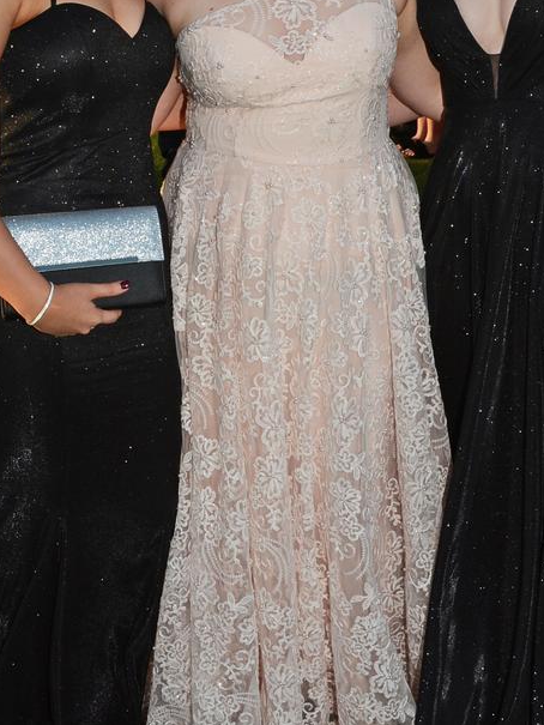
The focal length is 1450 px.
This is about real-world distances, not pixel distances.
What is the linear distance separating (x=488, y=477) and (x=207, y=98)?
1.03m

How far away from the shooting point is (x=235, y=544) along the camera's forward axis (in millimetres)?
3161

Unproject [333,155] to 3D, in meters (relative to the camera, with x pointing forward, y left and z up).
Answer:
(3.11, -0.13, 0.45)

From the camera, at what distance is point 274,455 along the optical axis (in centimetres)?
313

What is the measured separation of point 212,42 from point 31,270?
661 mm

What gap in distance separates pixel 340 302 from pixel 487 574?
0.68 metres

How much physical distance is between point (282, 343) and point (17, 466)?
0.61 m

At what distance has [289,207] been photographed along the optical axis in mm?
3092

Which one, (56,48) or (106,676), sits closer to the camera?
(56,48)

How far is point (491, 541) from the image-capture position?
3216 mm

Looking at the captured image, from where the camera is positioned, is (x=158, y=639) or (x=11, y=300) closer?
(x=11, y=300)

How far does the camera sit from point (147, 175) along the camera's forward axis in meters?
3.00

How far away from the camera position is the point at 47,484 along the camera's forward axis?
3.04 m

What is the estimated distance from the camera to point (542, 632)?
3.15m

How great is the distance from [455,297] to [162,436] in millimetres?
730

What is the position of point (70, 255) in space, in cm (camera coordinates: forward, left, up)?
(280, 39, 21)

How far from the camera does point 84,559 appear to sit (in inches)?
123

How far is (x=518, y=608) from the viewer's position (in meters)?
3.22

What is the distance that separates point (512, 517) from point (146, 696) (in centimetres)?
94

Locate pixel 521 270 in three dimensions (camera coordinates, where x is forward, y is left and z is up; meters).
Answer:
(3.15, -0.54, 0.20)
